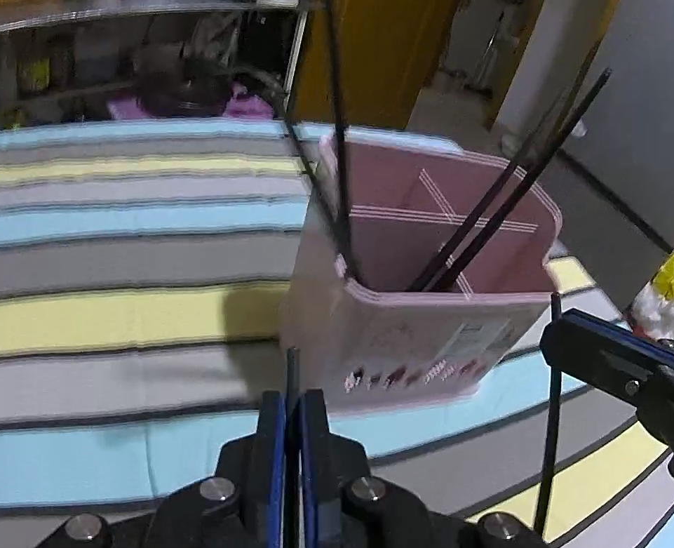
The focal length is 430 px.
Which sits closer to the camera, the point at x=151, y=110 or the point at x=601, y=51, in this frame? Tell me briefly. It looks like the point at x=601, y=51 is nearer.
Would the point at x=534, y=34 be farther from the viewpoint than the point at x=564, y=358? Yes
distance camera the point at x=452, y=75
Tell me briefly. I'd say 3.37m.
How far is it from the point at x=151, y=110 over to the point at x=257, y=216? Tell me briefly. That's roughly 1.12m.
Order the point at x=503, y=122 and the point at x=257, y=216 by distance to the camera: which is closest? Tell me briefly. Pretty sure it's the point at x=257, y=216.
